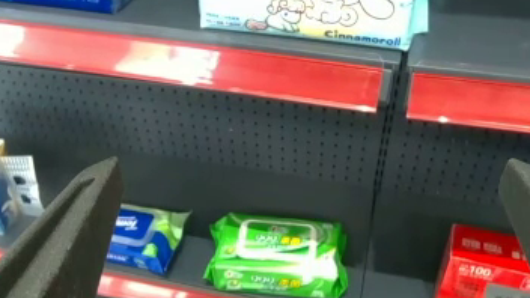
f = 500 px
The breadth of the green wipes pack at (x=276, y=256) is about 113 millimeters.
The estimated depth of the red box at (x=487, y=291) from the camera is 674 millimeters.
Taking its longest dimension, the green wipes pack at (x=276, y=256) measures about 178 millimeters.
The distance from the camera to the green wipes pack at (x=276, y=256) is 706 millimeters.
